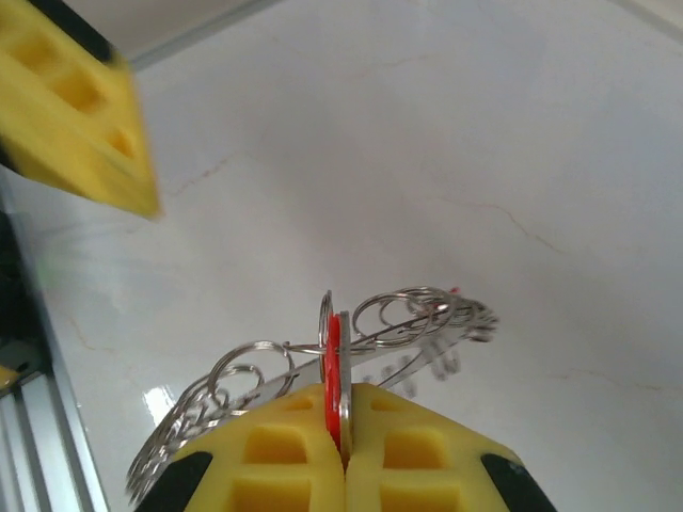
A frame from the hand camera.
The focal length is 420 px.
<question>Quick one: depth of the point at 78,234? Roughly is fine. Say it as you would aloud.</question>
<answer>Forty-three centimetres</answer>
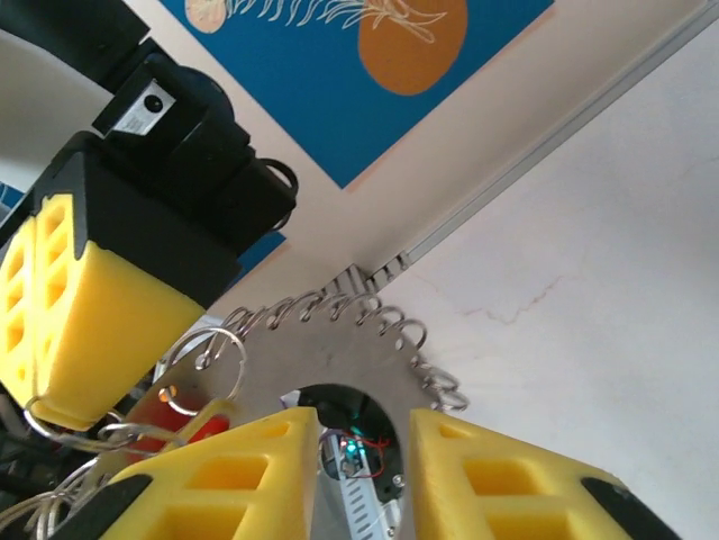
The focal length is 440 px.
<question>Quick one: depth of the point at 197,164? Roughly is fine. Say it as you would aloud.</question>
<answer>Fifteen centimetres</answer>
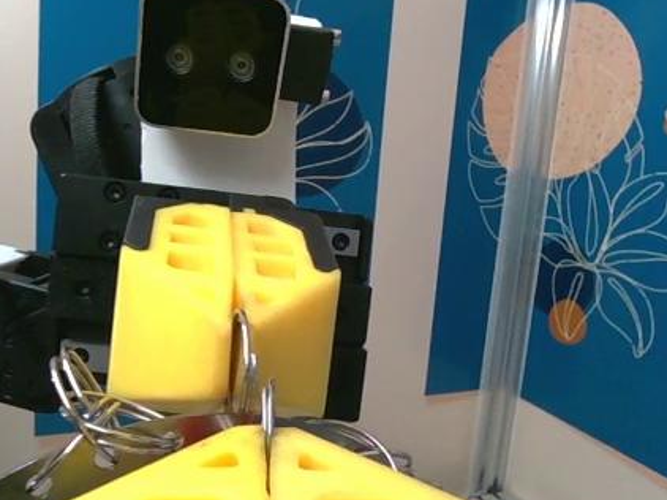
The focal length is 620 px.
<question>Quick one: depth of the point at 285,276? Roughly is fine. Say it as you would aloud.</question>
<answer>Fifteen centimetres</answer>
